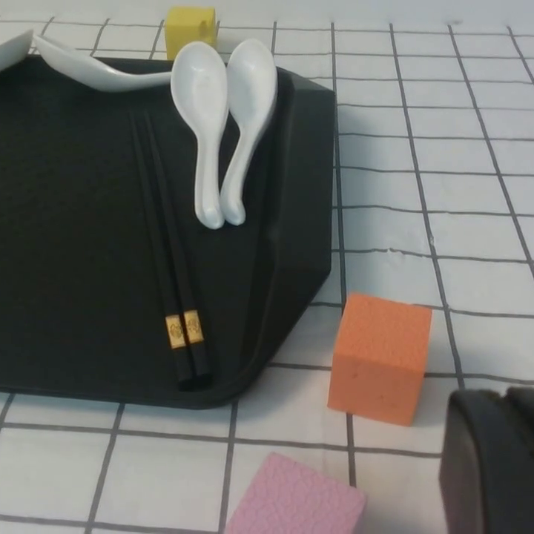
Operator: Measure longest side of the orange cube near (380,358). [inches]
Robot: 2.0 in
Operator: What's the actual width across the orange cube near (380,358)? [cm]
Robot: 3.5 cm
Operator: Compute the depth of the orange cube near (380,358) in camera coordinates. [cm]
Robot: 26.3 cm
